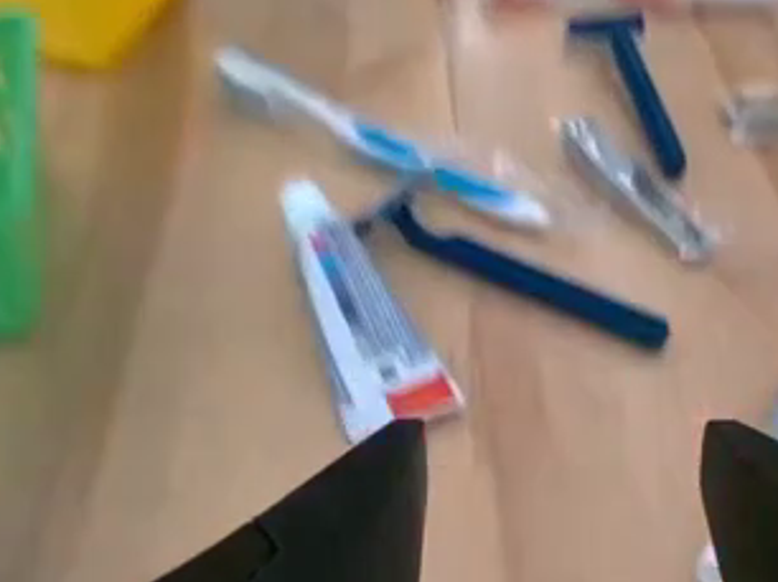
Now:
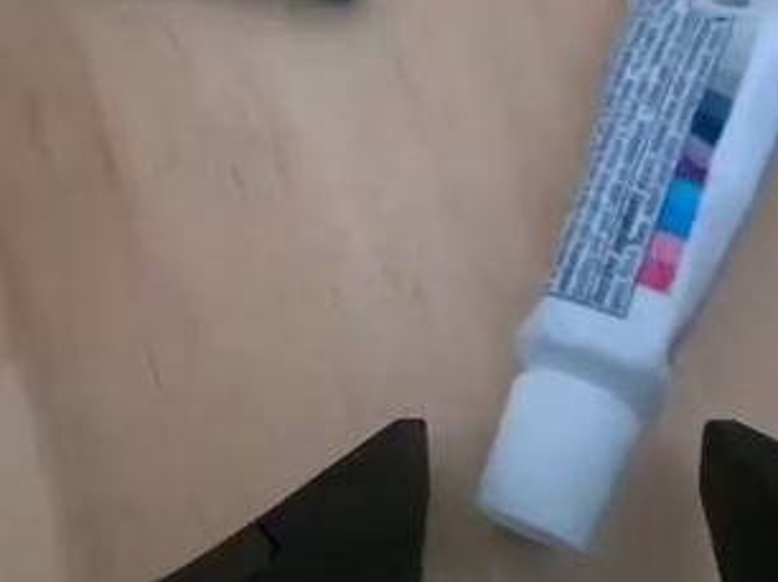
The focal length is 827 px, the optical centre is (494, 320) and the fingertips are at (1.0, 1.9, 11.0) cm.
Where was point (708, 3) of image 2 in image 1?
out of view
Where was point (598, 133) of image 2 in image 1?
[772, 425]
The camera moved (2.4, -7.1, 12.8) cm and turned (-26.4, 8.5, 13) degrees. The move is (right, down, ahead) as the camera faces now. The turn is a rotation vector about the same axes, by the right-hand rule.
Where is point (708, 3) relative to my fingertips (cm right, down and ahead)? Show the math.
In image 1: out of view, so can't triangulate
Depth by eye ≈ 12.1 cm
Right of the camera = (x − centre x) × depth ÷ focal length = (708 − 494) × 12.1 ÷ 827 = 3.1 cm
Down from the camera = (y − centre y) × depth ÷ focal length = (3 − 320) × 12.1 ÷ 827 = -4.6 cm
Offset = (right, down, depth) − fingertips = (3.1, -4.6, 12.1) − (1.0, 1.9, 11.0) = (2.1, -6.5, 1.1) cm
Would closing now pinch that exact spot? no
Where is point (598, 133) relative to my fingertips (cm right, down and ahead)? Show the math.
In image 1: (772, 425)
Lens distortion: small
With the camera's turn undone = (772, 425) rotated by (26.4, -8.5, -13) degrees = (626, -16)
Parallax in y = -16 − 133 = -149 px
Pixels from centre = -16 − 320 = -336 px
Depth = (focal length × move down − pixels from centre × move ahead) ÷ parallax = (827 × (-7.1) − (-336) × 12.8) ÷ (-149) = (-5871.7 − (-4300.8)) ÷ (-149) = -1570.9 ÷ (-149) = 10.5 cm
Right of the camera = (x − centre x) × depth ÷ focal length = (598 − 494) × 10.5 ÷ 827 = 1.3 cm
Down from the camera = (y − centre y) × depth ÷ focal length = (133 − 320) × 10.5 ÷ 827 = -2.4 cm
Offset = (right, down, depth) − fingertips = (1.3, -2.4, 10.5) − (1.0, 1.9, 11.0) = (0.3, -4.3, -0.5) cm
Would closing now pinch that exact spot? no
